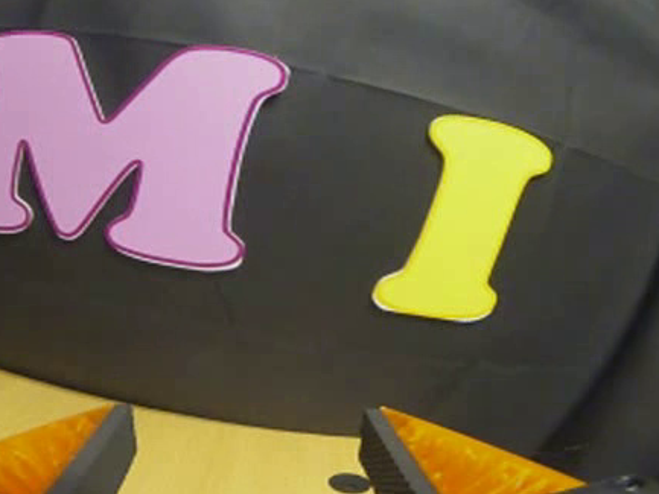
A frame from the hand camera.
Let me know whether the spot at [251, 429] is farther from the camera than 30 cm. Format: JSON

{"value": true}

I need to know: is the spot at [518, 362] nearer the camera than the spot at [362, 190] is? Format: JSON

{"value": false}

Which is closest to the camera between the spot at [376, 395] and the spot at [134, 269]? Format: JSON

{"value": "spot at [134, 269]"}

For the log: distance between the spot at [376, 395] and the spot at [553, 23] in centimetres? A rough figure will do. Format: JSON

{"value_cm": 64}

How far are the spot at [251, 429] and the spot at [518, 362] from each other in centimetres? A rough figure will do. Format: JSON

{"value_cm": 41}

